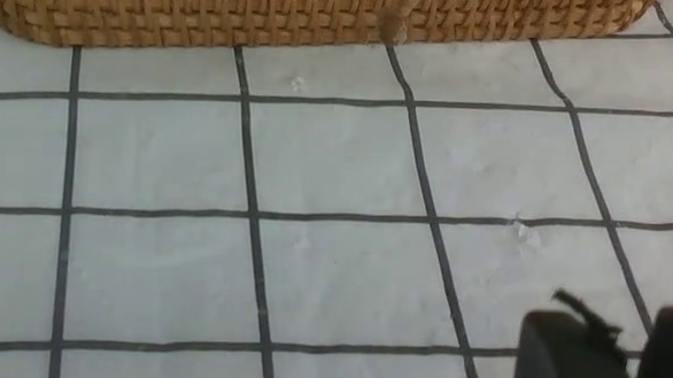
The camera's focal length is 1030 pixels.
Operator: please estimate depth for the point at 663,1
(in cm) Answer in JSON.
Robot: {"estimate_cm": 35.3}
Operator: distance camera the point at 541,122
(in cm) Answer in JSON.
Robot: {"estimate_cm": 30.1}
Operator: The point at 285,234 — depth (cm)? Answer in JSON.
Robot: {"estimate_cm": 25.7}
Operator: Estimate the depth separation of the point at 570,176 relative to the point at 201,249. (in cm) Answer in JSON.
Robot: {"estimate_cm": 3.9}
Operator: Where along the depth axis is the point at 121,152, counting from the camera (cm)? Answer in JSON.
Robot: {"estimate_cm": 26.6}
